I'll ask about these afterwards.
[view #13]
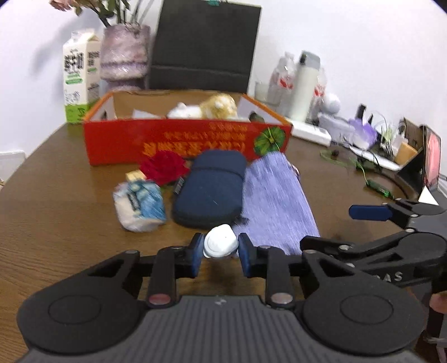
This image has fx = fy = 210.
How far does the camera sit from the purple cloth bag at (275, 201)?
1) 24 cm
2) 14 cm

1

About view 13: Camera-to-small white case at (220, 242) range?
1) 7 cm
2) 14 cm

2

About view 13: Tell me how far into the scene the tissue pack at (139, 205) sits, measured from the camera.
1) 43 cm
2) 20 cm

2

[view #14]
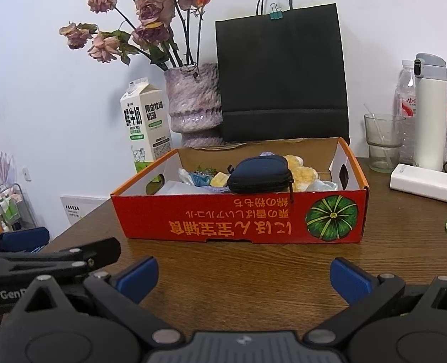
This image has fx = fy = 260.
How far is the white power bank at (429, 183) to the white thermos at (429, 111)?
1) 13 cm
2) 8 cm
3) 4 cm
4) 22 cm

1

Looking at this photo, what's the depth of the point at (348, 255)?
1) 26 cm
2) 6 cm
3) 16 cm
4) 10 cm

1

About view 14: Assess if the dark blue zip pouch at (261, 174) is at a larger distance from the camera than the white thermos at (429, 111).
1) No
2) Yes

1

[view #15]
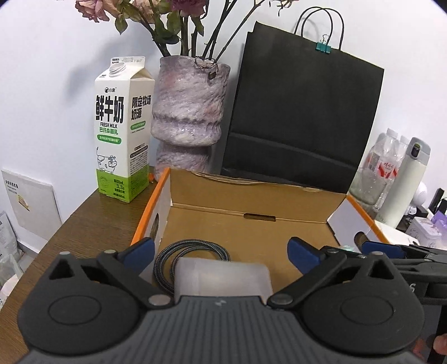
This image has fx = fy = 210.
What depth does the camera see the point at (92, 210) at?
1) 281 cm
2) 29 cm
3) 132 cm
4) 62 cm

2

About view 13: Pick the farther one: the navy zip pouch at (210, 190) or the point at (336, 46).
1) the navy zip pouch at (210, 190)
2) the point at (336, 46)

2

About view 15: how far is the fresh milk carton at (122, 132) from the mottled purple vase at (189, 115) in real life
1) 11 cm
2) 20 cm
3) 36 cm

1

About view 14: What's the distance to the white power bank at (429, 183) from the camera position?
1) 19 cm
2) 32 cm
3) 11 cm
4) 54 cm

2

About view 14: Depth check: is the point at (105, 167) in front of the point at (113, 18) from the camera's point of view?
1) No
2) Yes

1

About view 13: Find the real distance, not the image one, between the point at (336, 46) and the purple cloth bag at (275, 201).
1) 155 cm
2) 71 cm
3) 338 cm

2

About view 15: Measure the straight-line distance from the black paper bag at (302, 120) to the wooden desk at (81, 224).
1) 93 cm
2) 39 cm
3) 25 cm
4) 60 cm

2

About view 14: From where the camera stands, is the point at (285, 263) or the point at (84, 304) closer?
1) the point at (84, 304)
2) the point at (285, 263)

1

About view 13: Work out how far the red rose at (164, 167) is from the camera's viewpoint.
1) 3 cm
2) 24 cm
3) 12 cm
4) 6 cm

2

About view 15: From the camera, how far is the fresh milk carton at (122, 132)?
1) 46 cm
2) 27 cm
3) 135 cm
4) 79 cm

2

